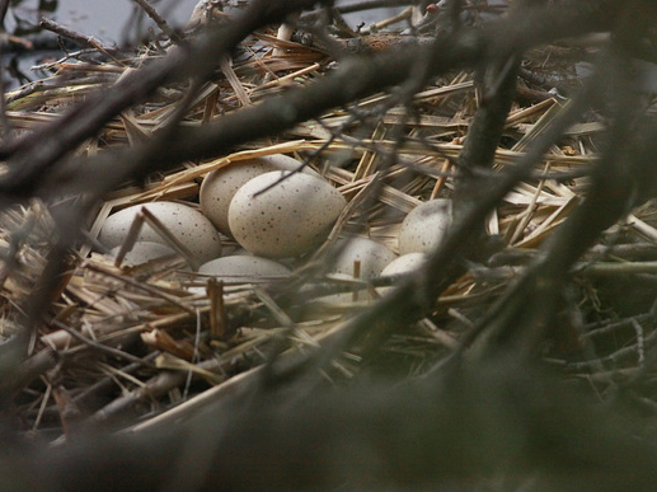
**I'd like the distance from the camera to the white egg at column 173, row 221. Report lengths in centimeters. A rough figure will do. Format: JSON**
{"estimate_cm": 57}

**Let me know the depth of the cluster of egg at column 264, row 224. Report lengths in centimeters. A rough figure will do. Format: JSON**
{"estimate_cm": 55}

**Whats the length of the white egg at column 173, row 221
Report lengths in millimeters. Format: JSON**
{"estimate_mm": 51}

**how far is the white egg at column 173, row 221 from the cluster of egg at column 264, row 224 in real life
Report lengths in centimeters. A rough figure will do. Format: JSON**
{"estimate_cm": 4}

